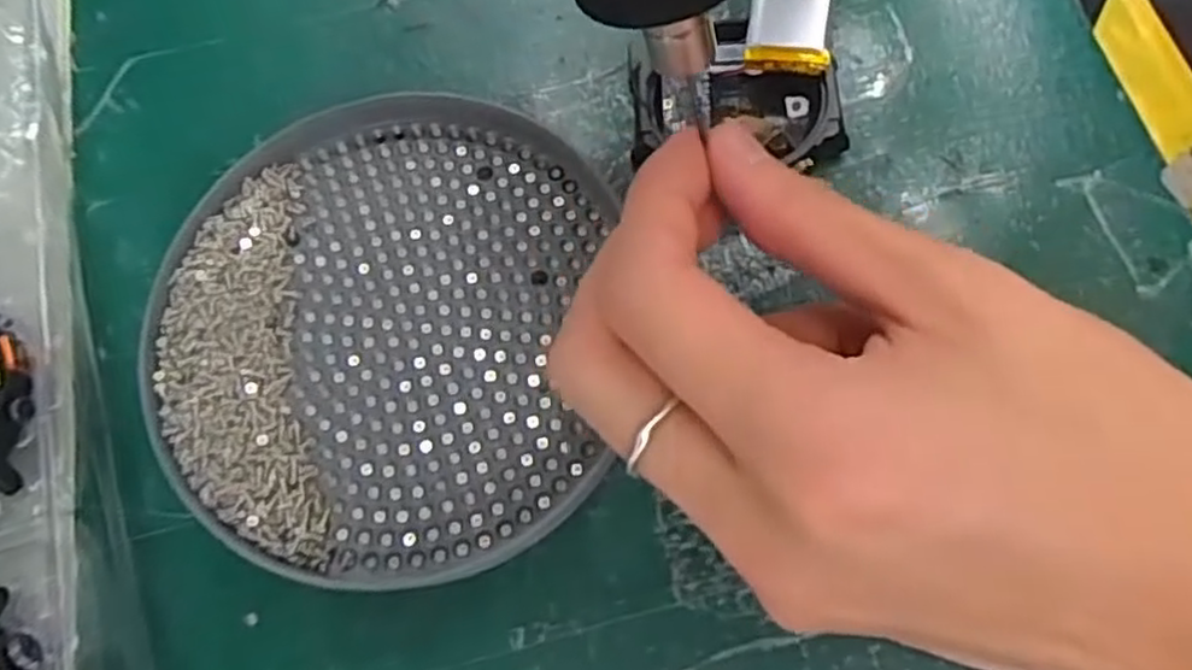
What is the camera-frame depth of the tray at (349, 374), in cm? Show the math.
Edges: (377, 97), (377, 591)
Physical span across the line of sight ≈ 11.9 cm
Apparent span = 591 - 97 = 494 px
Focal length ≈ 840 px
Distance from the camera = focal length × physical span / apparent span = 840 × 11.9 / 494 = 20.2 cm
